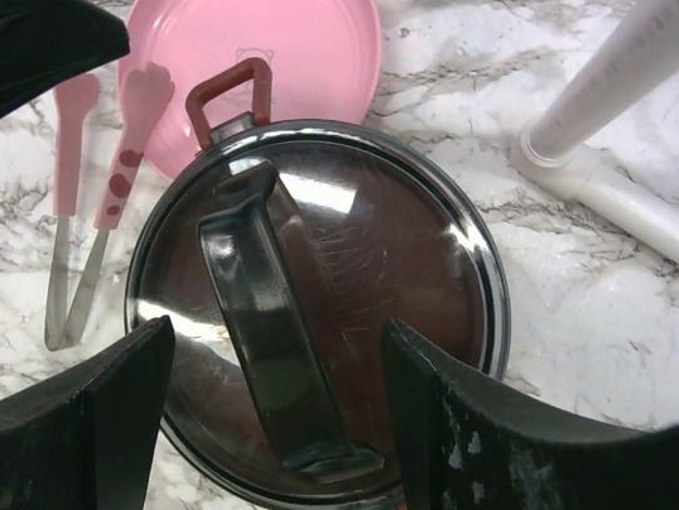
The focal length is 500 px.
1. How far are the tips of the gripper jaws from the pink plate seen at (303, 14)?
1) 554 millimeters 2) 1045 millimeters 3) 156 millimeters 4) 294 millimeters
4) 294 millimeters
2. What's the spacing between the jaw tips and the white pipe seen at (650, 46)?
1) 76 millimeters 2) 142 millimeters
2) 142 millimeters
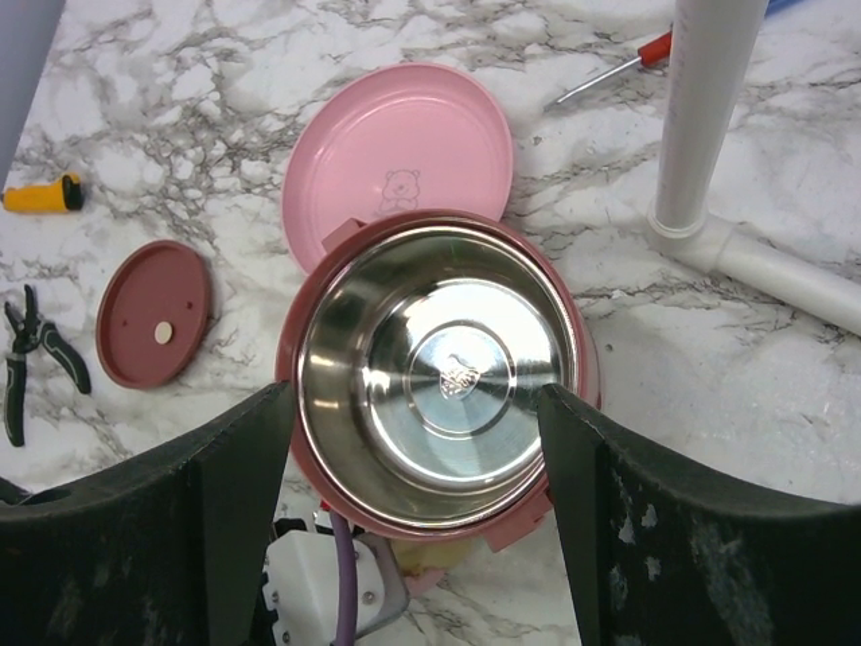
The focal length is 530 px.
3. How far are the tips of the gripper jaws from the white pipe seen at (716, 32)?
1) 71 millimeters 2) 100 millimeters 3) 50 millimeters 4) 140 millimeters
4) 140 millimeters
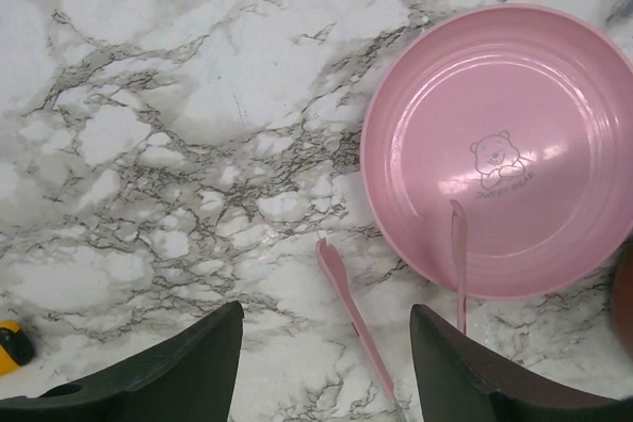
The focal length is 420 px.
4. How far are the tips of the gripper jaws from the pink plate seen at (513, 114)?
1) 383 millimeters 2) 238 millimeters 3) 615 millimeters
2) 238 millimeters
